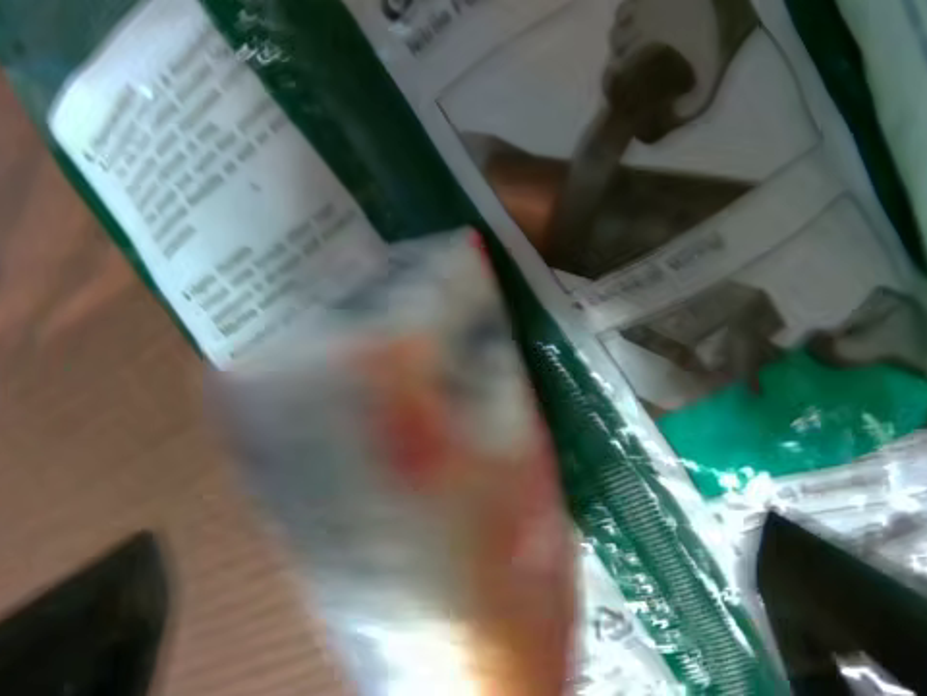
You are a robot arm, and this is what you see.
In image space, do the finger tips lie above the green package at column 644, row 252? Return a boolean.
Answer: False.
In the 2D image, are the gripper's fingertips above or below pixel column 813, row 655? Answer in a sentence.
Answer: The gripper's fingertips appear above pixel column 813, row 655 in the 2D image.
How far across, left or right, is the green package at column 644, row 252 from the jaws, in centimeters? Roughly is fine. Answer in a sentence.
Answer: The lateral move that lines the hand up with the green package at column 644, row 252 is 3 cm to the right.
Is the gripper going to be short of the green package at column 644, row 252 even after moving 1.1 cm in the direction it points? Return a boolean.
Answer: True
